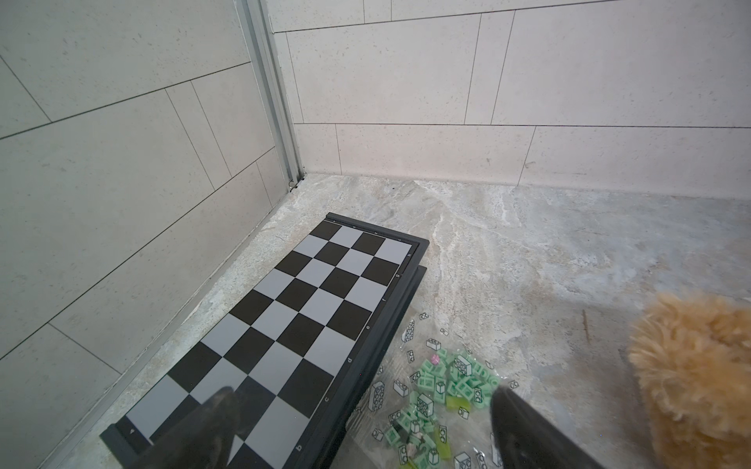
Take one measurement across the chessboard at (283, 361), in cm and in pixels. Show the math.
True size ≈ 12.7 cm
Endpoints: (232, 308), (343, 423)
Size in pixels = √((343 - 232)² + (423 - 308)²) = 160 px
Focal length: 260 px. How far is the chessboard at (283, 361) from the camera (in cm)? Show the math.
Distance = focal length · true size / size in pixels = 260 · 12.7 / 160 = 20.6 cm
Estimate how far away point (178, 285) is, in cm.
33.4
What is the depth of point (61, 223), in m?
0.23
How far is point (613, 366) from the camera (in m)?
0.20
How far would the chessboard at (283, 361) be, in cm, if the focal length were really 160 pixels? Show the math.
Distance = focal length · true size / size in pixels = 160 · 12.7 / 160 = 12.7 cm
